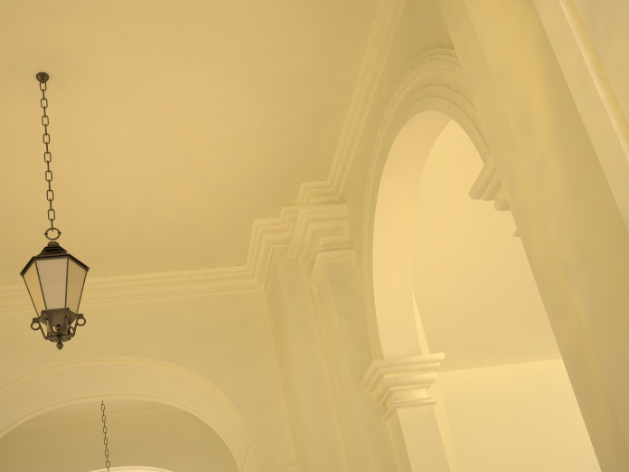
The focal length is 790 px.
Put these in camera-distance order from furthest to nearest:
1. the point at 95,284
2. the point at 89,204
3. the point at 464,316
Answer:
the point at 464,316, the point at 95,284, the point at 89,204

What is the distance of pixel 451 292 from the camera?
12070 mm

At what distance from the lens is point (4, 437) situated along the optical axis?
12839 millimetres

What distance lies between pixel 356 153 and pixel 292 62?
4.16 feet

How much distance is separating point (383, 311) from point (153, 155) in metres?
2.72

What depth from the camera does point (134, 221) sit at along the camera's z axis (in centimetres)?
875

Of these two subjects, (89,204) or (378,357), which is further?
(89,204)

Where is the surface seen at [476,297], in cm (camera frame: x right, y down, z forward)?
(249, 97, 1241)

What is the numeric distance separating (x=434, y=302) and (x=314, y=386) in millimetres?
4329

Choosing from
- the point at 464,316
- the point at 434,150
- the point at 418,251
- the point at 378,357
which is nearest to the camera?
the point at 378,357

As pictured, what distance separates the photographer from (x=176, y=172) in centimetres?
819

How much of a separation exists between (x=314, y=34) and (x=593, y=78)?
495 cm

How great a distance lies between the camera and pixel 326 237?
28.1 ft

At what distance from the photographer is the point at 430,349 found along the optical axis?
13.9 m

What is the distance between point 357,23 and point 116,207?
3.19 m

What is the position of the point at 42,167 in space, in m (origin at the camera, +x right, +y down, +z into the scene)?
(-2.65, -0.66, 7.70)

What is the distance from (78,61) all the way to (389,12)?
2591 mm

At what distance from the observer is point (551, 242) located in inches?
160

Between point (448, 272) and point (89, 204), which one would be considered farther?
point (448, 272)

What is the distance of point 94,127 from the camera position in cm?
740

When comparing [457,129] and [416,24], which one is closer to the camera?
[416,24]

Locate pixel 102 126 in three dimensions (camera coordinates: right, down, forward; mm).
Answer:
(-1959, -1004, 7407)

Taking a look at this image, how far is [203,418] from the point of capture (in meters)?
10.3
